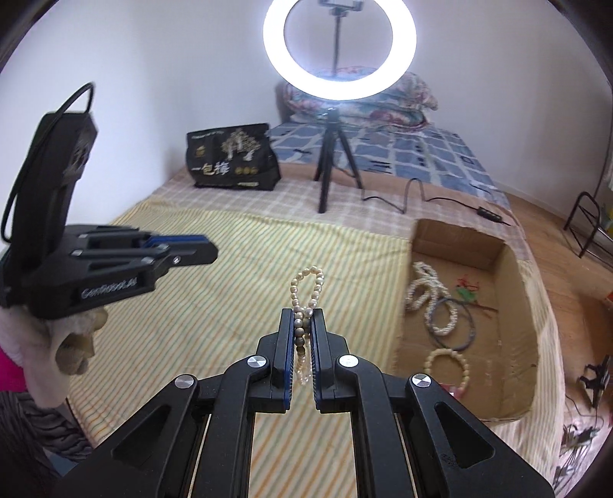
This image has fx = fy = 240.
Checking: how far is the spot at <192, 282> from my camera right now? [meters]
0.325
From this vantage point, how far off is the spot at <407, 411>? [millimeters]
62
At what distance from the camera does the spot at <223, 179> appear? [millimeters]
521
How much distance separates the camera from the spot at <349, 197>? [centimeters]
47.7
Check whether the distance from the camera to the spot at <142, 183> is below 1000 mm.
yes
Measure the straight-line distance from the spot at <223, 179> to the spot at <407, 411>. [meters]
0.561
